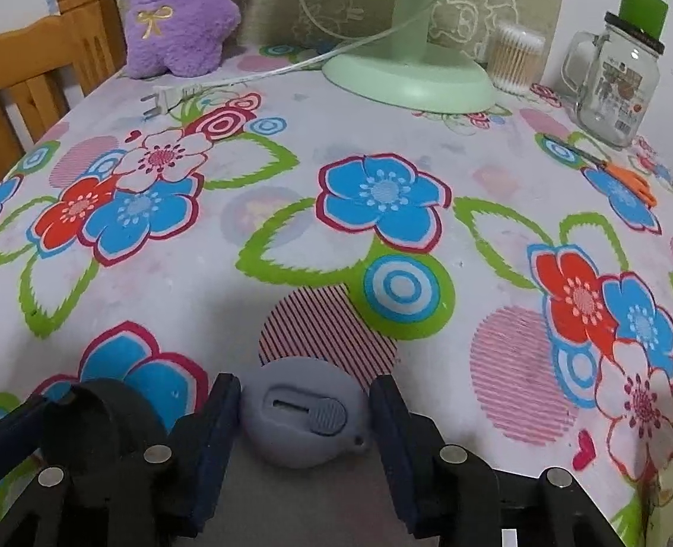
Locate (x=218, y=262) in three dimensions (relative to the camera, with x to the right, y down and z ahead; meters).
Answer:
(-0.054, -0.006, 0.163)

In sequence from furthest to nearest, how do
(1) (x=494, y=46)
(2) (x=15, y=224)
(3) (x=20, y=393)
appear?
1. (1) (x=494, y=46)
2. (2) (x=15, y=224)
3. (3) (x=20, y=393)

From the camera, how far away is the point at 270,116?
253 mm

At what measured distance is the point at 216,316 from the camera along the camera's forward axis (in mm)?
145

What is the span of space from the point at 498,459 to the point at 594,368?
72mm

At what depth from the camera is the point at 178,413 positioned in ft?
0.39

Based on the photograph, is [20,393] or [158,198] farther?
[158,198]

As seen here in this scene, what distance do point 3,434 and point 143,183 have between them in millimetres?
166

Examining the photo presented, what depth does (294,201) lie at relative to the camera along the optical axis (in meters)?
0.19

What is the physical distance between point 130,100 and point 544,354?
37.9 cm

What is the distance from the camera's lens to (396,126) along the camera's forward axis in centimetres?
25.1

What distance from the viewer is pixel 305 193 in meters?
0.20

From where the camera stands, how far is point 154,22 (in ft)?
0.87

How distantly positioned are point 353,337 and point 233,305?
0.169 feet

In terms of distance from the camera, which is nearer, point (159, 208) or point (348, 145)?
point (159, 208)

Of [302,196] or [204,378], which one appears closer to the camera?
[204,378]

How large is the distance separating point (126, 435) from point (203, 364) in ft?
0.14

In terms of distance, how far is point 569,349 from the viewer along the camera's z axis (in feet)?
0.47

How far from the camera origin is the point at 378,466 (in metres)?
0.11

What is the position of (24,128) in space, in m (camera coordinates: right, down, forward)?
(-0.548, -0.274, 0.437)

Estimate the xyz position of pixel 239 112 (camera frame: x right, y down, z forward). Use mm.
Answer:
(-72, -125, 255)

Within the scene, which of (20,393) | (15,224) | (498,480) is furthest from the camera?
(15,224)

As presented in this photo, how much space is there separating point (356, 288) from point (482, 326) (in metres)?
0.06
